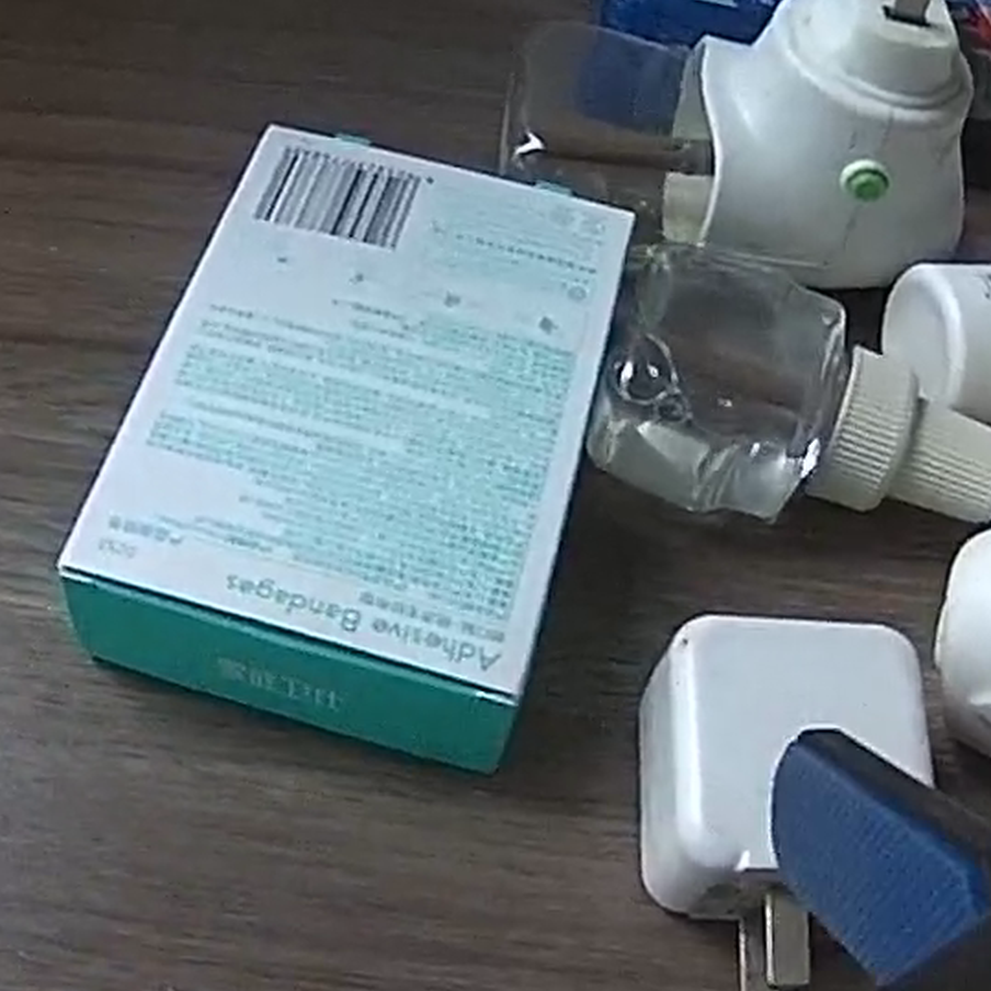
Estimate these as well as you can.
The white barcode-printed packet seen at (326, 508) is roughly 6.9 cm across.
The distance from the white barcode-printed packet seen at (326, 508) to the white charger seen at (734, 690) is 6.6 cm.
The white charger seen at (734, 690) sits 19.1 cm from the camera.
